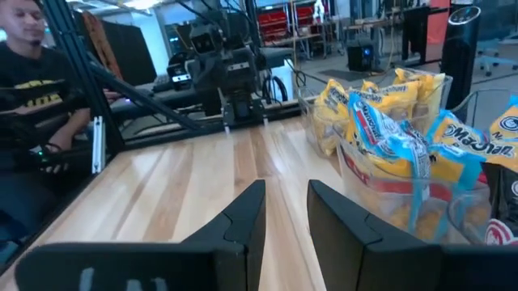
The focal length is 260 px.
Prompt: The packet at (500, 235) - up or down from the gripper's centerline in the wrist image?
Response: Down.

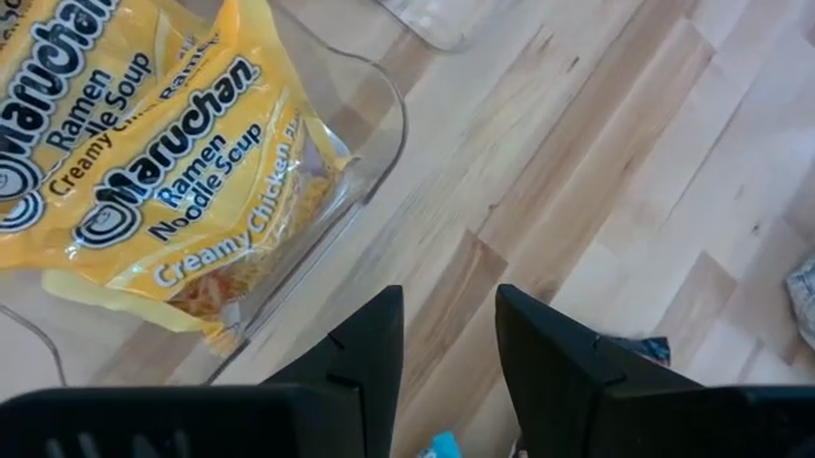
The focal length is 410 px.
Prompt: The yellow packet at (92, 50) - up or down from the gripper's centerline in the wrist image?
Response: Up.

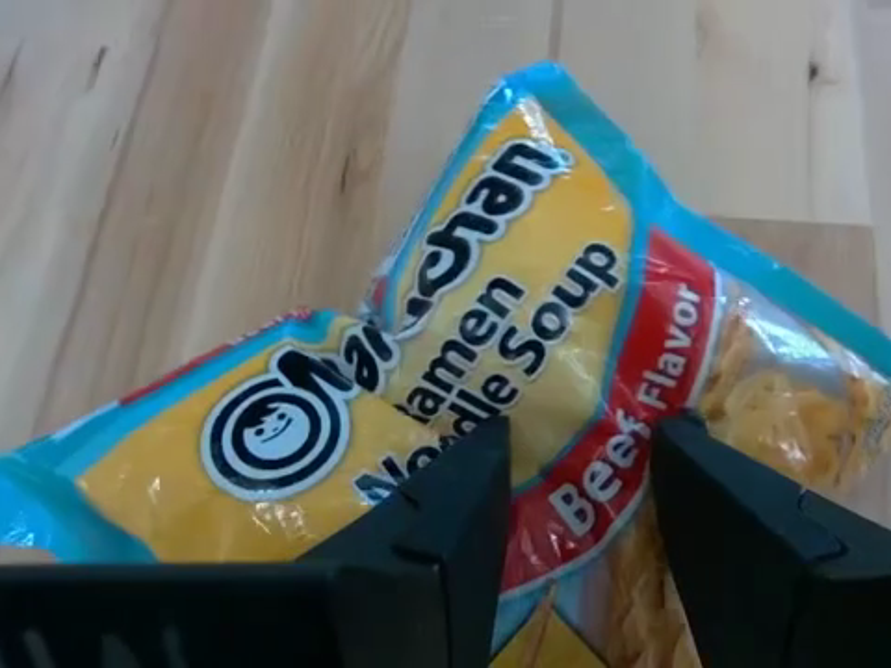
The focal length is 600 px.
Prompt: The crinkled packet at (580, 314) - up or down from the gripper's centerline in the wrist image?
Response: Up.

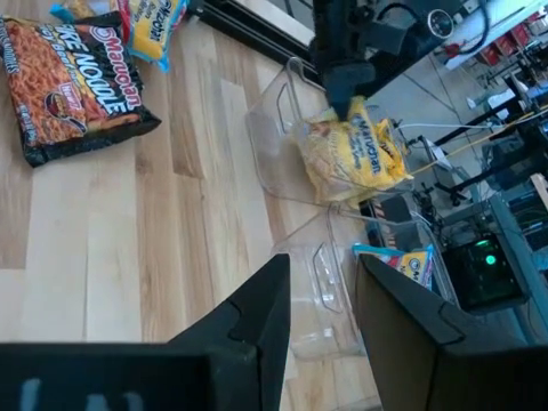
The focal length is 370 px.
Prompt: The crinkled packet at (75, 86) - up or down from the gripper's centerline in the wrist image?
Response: Up.

